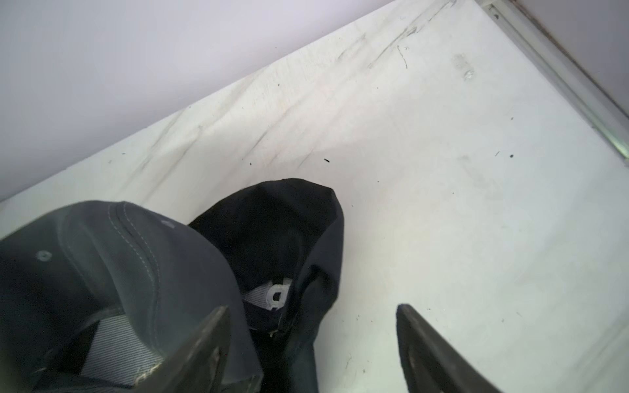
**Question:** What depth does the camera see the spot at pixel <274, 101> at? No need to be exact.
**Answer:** 307 mm

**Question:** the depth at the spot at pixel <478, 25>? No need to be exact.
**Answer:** 260 mm

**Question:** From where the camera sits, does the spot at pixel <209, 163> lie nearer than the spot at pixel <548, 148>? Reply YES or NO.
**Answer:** NO

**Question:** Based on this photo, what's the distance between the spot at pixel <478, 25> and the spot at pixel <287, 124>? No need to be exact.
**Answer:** 252 mm

